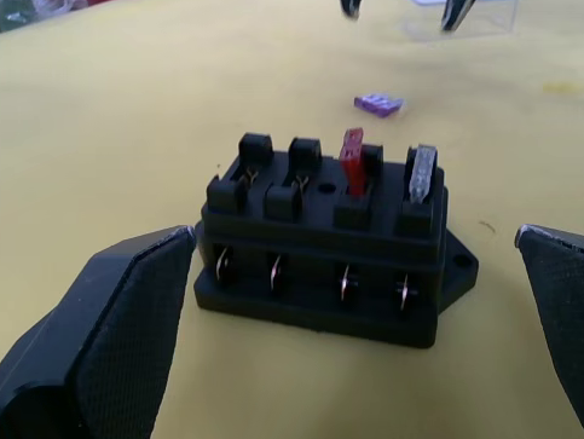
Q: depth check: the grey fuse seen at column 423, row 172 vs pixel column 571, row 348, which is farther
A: The grey fuse seen at column 423, row 172 sits farther back.
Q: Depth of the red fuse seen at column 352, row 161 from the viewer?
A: Roughly 127 mm.
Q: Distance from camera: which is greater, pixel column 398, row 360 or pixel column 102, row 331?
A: Farther: pixel column 398, row 360
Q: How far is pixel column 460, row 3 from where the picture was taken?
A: It's 119 mm away.
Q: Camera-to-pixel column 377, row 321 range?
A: I'd say 123 mm.
